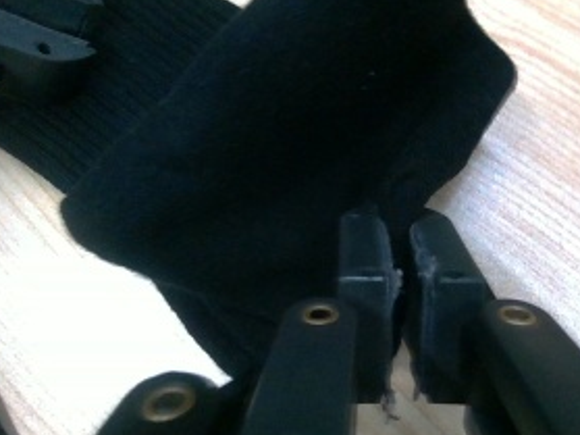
How far back from the lens is the sock at x=292, y=132 (millimeters)?
Answer: Around 89 mm
Estimate the depth separation of point x=483, y=3 relative to point x=319, y=344. Answer in millimeters.
Answer: Around 66 mm
I'd like to know which is nearer the camera: point x=198, y=304 or point x=90, y=215.
Answer: Point x=90, y=215
Who is nearer to the camera, point x=281, y=354 or point x=306, y=246?
Answer: Point x=281, y=354
How far is the sock at x=292, y=132 from point x=319, y=344 (millimeters)?
Answer: Around 43 mm
